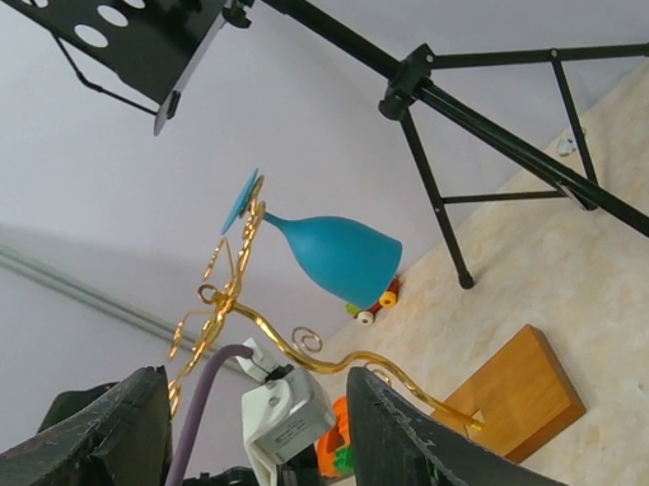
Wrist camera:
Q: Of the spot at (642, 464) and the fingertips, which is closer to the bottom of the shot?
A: The spot at (642, 464)
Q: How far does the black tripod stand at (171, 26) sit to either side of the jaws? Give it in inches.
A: Left 2.8 inches
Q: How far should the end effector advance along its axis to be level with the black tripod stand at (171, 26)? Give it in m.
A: 0.359 metres
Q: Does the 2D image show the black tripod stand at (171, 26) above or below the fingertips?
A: Above
